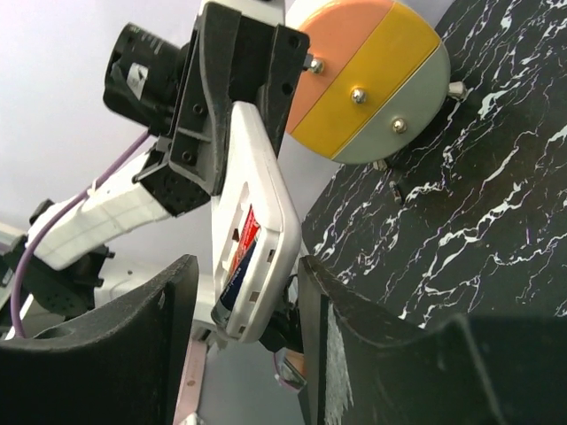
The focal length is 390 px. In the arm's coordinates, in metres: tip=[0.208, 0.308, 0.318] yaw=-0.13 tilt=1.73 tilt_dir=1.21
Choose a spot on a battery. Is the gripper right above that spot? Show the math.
Battery: pixel (250, 232)
Spot straight below the gripper: (245, 261)
Error right in the picture ≈ 0.020 m
Error up in the picture ≈ -0.011 m, after correcting for the viewing angle (in raw pixels, the point is above the landing spot)
Picture right, in the arm's axes = (cos(yaw), sin(yaw)) = (cos(-0.13), sin(-0.13)) = (0.992, -0.130)
Picture up, in the arm's axes = (-sin(yaw), cos(yaw)) = (0.130, 0.992)
Move = error right * picture right + error up * picture up = 0.020 * (0.992, -0.130) + (-0.011) * (0.130, 0.992) = (0.018, -0.014) m
Goal = tip + move = (0.208, 0.308) + (0.018, -0.014) = (0.226, 0.294) m
Distance to move = sqrt(0.018^2 + (-0.014)^2) = 0.023 m
Lined up (within 0.02 m)? 0.023 >= 0.02, so no
